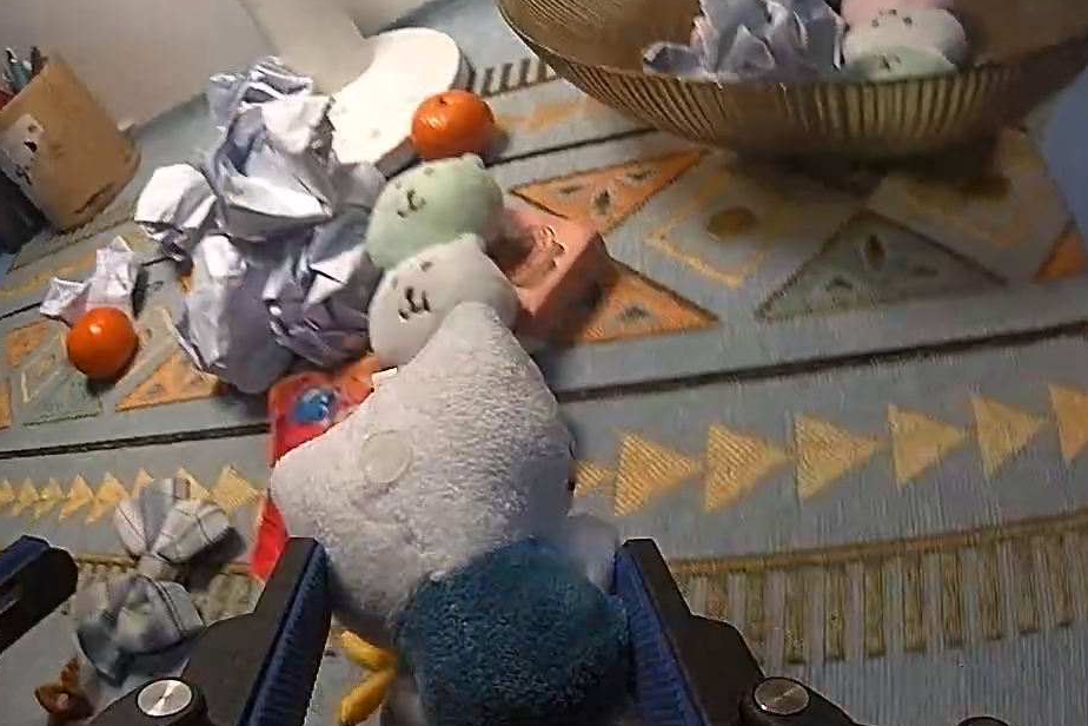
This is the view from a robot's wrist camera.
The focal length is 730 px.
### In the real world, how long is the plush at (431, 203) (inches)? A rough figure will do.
Looks like 2 in.

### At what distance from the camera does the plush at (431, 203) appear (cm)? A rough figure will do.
24 cm or so.

